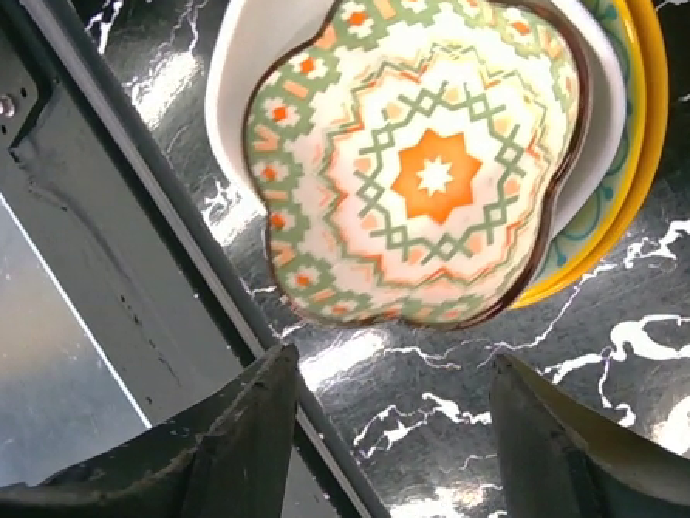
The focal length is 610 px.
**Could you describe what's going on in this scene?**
Some dishes are stacked on a shiny black surface with white marble-like veins, and the top one has a green and orange pattern. A grey metal structure runs along the left side. Dark gripper fingers reach in from the bottom edge.

**Determine the distance from the point at <658, 73> to the top bowl seen at <421, 141>. [centimetres]**
7cm

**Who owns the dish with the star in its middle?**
I can't tell from the photo who owns that dish.

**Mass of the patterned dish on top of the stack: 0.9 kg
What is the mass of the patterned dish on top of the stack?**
The patterned dish has a mass of 0.9 kg.

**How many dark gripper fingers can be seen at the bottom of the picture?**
Two fingers

